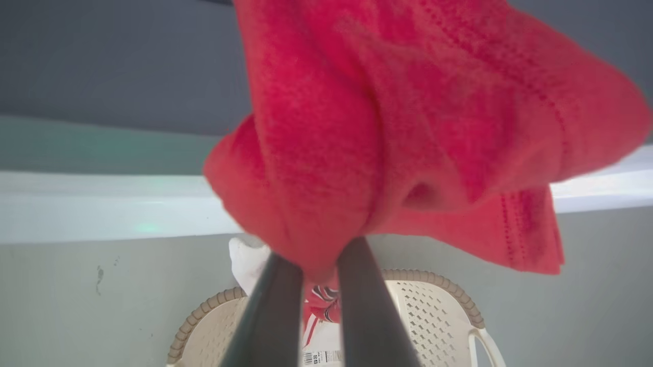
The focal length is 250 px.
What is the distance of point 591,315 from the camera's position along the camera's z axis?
0.417m

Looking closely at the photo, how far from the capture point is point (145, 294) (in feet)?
1.149

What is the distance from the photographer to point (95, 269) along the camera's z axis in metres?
0.353

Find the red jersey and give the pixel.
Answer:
(383, 127)

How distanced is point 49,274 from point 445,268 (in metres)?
0.607

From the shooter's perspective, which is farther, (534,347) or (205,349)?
(534,347)

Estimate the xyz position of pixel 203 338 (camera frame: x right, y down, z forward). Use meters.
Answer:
(-0.118, 0.159, 0.242)

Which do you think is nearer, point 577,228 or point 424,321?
point 424,321

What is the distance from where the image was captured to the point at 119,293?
347mm

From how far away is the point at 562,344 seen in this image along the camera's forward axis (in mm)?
405

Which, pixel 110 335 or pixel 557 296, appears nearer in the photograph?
pixel 110 335

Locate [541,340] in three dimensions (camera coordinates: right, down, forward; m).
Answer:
(0.366, 0.278, 0.405)

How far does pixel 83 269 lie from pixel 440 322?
49.6cm

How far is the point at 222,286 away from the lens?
359 mm

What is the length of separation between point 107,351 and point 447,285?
0.453m

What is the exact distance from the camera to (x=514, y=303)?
16.34 inches

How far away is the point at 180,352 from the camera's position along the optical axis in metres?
0.208

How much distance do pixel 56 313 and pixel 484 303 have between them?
65.2 cm

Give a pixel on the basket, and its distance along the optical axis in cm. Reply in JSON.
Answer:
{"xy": [433, 306], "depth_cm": 30.8}
